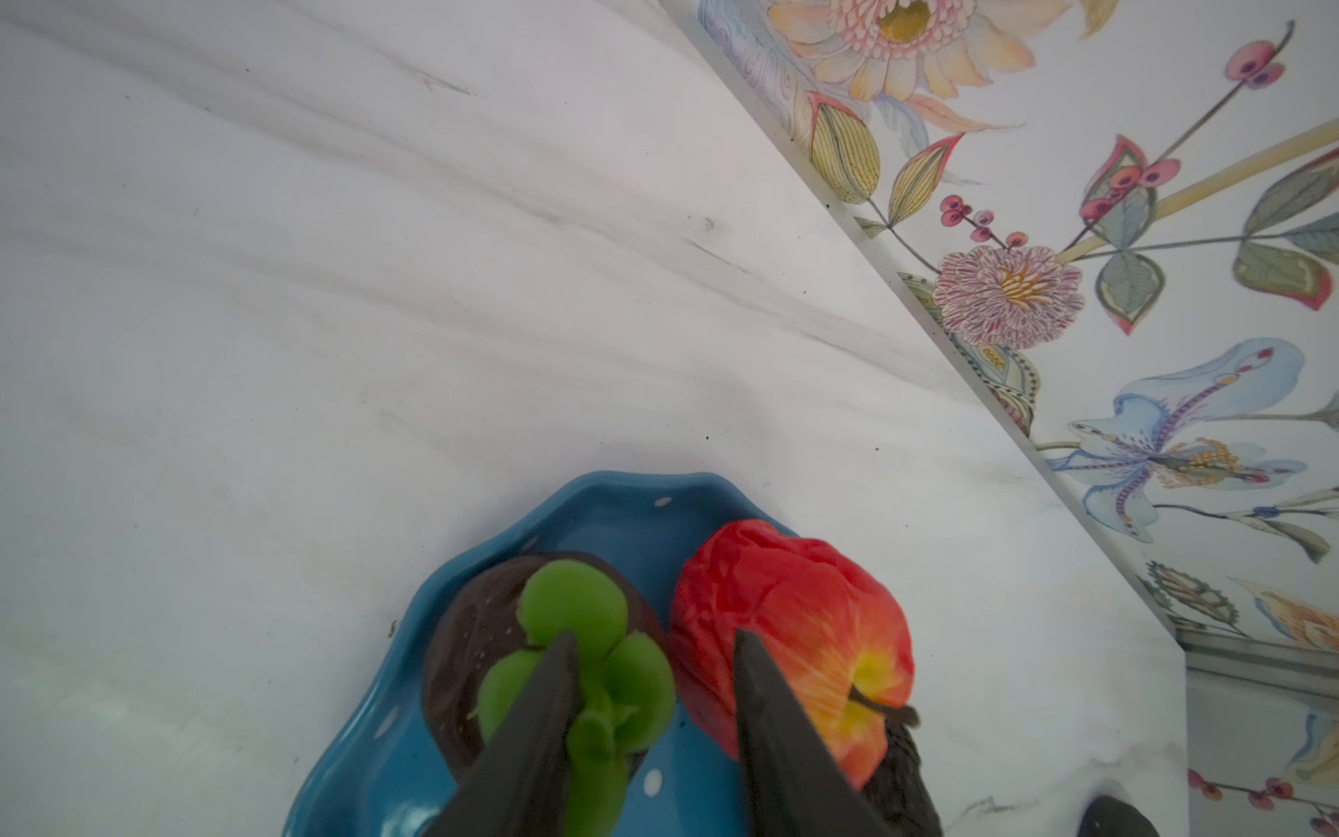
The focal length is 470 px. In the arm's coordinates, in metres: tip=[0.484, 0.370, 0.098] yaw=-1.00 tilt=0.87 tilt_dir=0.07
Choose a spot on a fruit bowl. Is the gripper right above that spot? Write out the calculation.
Fruit bowl: pixel (615, 500)
Where the gripper would land: (649, 664)
Gap right in the image ≈ 0.015 m, after correcting for the viewing angle (in raw pixels, the point is left of the landing spot)
Gap up in the image ≈ 0.037 m
Image right, in the arm's axes = (cos(yaw), sin(yaw)) = (cos(-1.00), sin(-1.00)) = (0.540, -0.841)
Image up, in the arm's axes = (-sin(yaw), cos(yaw)) = (0.841, 0.540)
Move = gap right * image right + gap up * image up = 0.015 * (0.540, -0.841) + 0.037 * (0.841, 0.540) = (0.039, 0.007) m
Goal = tip + move = (0.484, 0.370) + (0.039, 0.007) = (0.523, 0.377) m
Distance to move = sqrt(0.039^2 + 0.007^2) = 0.040 m
Lined up (within 0.02 m)? 0.040 >= 0.02, so no
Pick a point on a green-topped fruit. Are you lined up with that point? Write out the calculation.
Green-topped fruit: pixel (580, 601)
Where the gripper would land: (649, 664)
Gap right in the image ≈ -0.015 m
Gap up in the image ≈ 0.012 m
Image right, in the arm's axes = (cos(yaw), sin(yaw)) = (cos(-1.00), sin(-1.00)) = (0.540, -0.841)
Image up, in the arm's axes = (-sin(yaw), cos(yaw)) = (0.841, 0.540)
Move = gap right * image right + gap up * image up = -0.015 * (0.540, -0.841) + 0.012 * (0.841, 0.540) = (0.002, 0.019) m
Goal = tip + move = (0.484, 0.370) + (0.002, 0.019) = (0.486, 0.389) m
Distance to move = sqrt(0.002^2 + 0.019^2) = 0.019 m
Lined up (within 0.02 m)? 0.019 < 0.02, so yes
